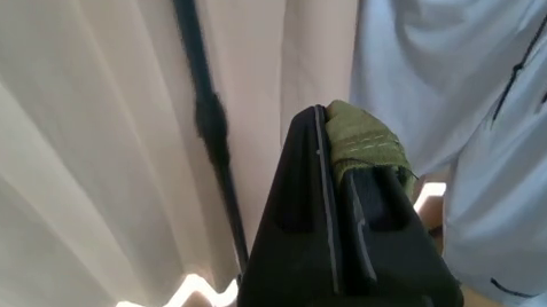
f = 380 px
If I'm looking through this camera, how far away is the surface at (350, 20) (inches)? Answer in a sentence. The z-distance from the camera to the surface at (350, 20) is 20.4 in.
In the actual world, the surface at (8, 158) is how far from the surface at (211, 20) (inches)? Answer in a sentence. The distance of the surface at (8, 158) from the surface at (211, 20) is about 14.1 in.
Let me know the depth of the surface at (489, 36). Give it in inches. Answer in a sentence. From the lens, the surface at (489, 36) is about 18.9 in away.
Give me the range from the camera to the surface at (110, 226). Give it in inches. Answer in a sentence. Looking through the camera, the surface at (110, 226) is about 28.4 in away.
